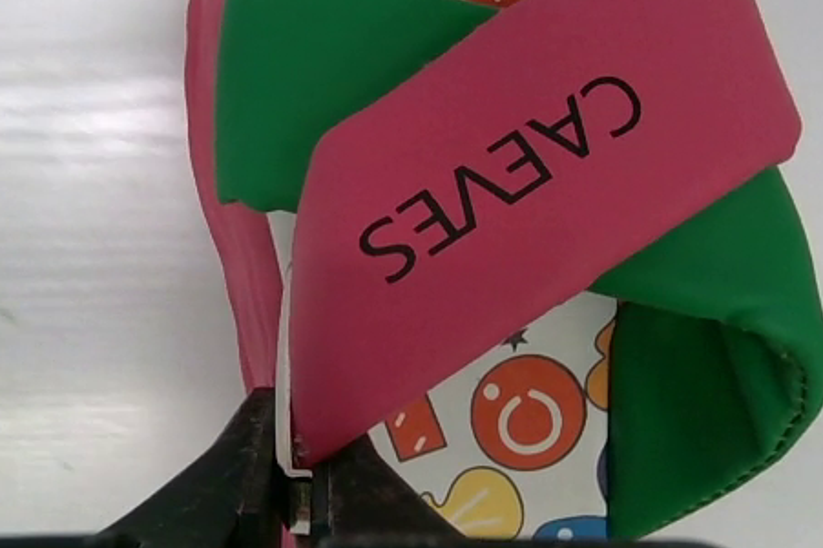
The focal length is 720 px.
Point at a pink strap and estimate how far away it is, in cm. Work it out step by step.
Pixel: (615, 101)
Edge pixels: (434, 63), (581, 290)
Size in pixels = √((581 - 434)² + (290 - 63)²) = 270 px
Real size ≈ 4.2 cm
Depth = focal length · real size / size in pixels = 720 · 4.2 / 270 = 11.2 cm
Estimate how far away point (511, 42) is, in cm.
11.0
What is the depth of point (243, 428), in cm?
11.9
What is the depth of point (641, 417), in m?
0.15
